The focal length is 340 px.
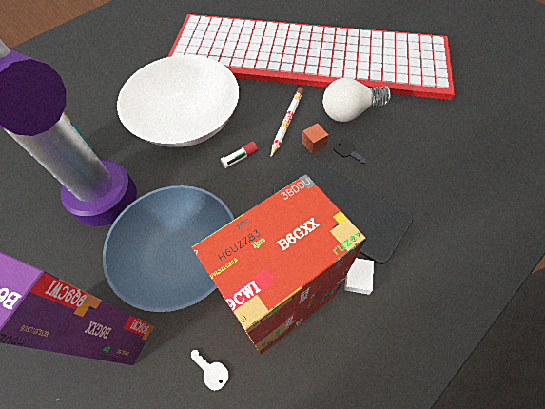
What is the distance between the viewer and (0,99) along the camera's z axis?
0.802ft

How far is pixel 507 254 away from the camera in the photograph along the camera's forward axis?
0.384 metres

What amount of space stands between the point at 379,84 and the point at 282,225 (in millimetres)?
357

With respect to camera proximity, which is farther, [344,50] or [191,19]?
[191,19]

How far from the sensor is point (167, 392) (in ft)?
1.078

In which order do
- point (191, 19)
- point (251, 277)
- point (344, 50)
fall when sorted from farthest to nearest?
point (191, 19) → point (344, 50) → point (251, 277)

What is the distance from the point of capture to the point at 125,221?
38.0cm

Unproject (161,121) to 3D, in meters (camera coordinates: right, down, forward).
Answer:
(-0.157, -0.118, 0.486)

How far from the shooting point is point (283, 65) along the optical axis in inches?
20.34

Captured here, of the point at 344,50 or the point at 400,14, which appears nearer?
the point at 344,50

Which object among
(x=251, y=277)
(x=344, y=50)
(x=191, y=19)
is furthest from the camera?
(x=191, y=19)

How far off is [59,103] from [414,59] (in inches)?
18.64

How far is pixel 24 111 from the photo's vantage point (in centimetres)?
26.3

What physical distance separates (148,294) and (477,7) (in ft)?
2.312

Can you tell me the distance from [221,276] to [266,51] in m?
0.423

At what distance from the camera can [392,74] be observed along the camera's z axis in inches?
19.73

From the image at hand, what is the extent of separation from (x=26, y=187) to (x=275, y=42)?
0.410 meters

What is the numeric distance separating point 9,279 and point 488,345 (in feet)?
3.418

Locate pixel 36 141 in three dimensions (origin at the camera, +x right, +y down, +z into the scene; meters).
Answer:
(-0.204, -0.055, 0.299)

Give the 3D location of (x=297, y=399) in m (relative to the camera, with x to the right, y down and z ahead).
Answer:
(0.023, 0.183, 0.322)

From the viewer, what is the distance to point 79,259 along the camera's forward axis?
0.395 m

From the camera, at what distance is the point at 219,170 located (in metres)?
0.449
